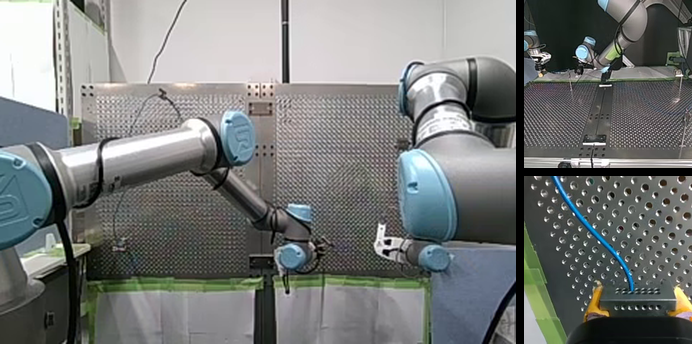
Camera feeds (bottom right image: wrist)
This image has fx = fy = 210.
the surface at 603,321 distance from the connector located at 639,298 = 3.2 cm
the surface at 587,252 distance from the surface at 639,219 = 8.3 cm
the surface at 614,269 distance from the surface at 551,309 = 13.1 cm
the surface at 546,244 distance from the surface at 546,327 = 15.1 cm
